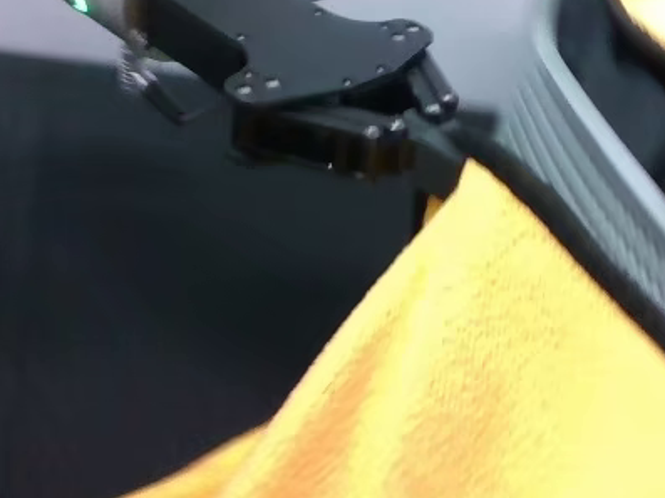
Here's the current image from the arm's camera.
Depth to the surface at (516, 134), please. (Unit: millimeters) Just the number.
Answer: 514
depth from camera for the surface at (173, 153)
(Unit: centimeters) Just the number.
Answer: 64.2
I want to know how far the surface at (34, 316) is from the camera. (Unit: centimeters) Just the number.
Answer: 48.9
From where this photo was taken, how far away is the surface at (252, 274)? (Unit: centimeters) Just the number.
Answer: 55.2
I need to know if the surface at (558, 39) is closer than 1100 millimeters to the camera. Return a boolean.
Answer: true
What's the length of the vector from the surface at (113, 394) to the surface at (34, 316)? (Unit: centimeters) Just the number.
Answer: 6.3
